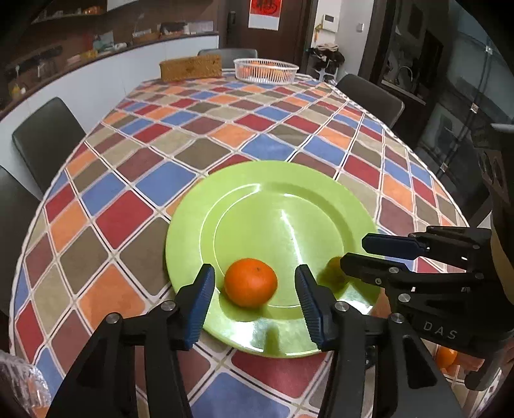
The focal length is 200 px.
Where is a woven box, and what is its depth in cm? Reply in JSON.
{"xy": [191, 67], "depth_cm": 57.9}
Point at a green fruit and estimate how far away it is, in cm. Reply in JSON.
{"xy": [334, 270], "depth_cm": 17.6}
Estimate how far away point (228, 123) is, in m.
0.35
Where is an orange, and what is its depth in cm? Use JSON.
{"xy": [251, 282], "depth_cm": 13.3}
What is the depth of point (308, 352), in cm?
11.8
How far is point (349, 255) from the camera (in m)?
0.14
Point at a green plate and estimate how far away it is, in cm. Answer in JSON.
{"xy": [273, 206], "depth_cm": 22.1}
